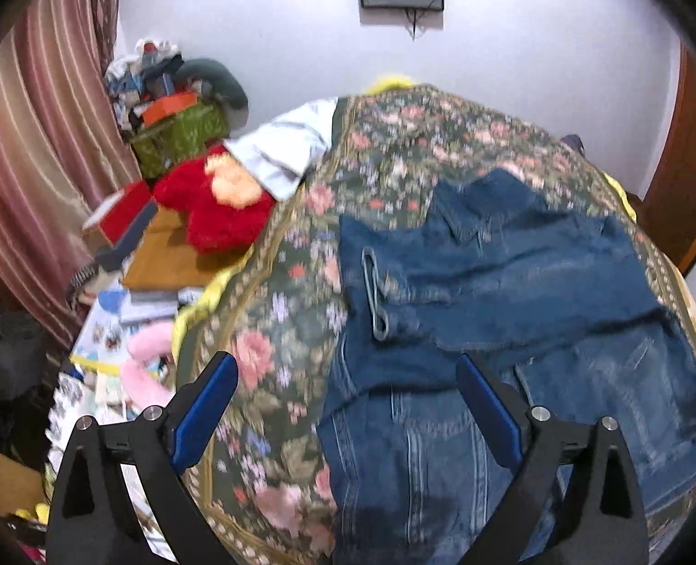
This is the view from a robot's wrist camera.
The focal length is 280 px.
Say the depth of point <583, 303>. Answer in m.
0.245
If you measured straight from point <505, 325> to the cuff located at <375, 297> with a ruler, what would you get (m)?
0.153
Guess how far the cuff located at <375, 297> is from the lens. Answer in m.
0.273
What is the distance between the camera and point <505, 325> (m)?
0.275
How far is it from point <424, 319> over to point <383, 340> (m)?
0.061
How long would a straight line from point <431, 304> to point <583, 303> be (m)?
0.195
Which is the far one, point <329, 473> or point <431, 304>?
point <431, 304>
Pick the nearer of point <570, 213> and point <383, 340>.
point <383, 340>
